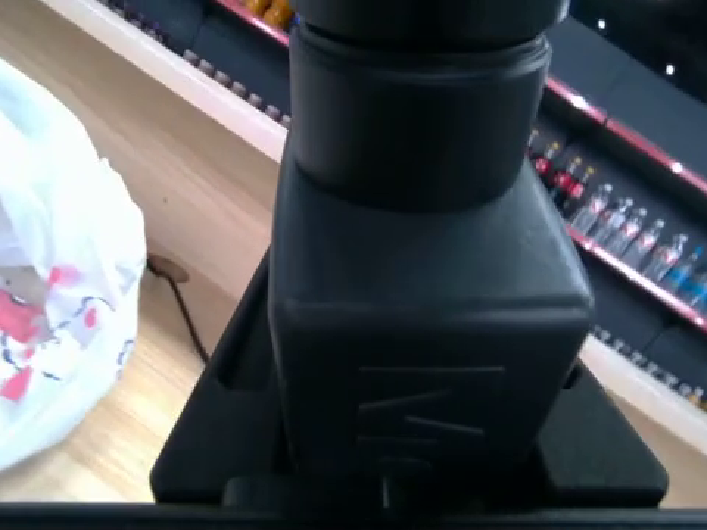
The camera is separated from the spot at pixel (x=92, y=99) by 50.7 cm.
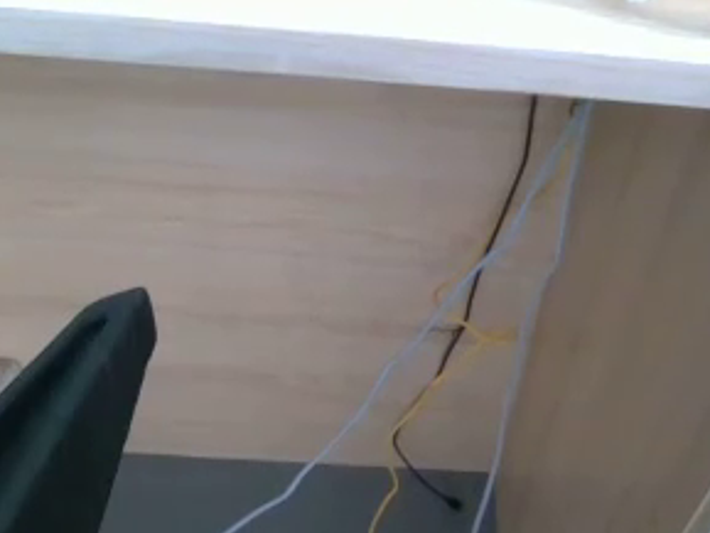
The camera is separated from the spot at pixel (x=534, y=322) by 107.9 cm.
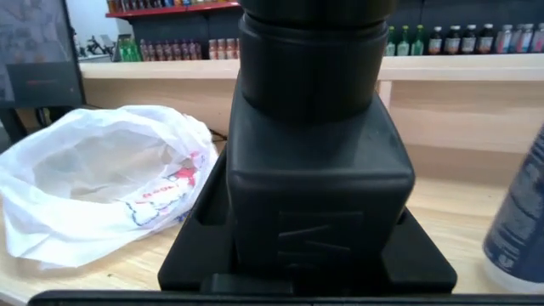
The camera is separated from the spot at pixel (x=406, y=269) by 6.8 cm.
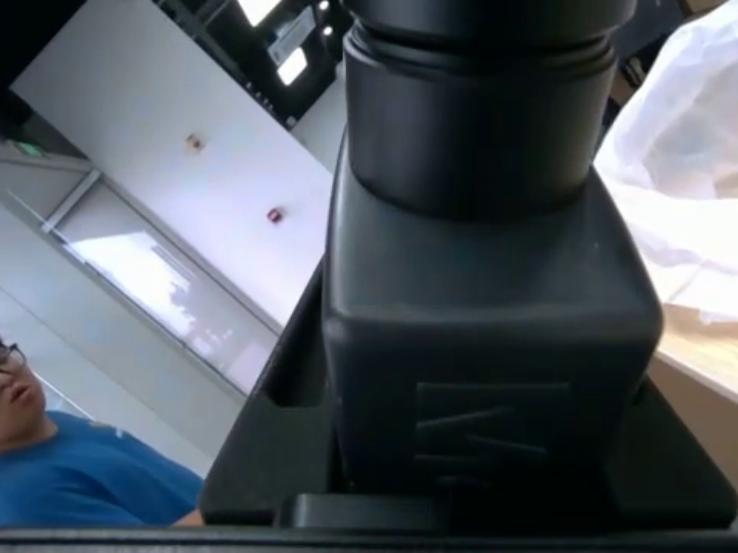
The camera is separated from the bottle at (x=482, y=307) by 5.5 cm.
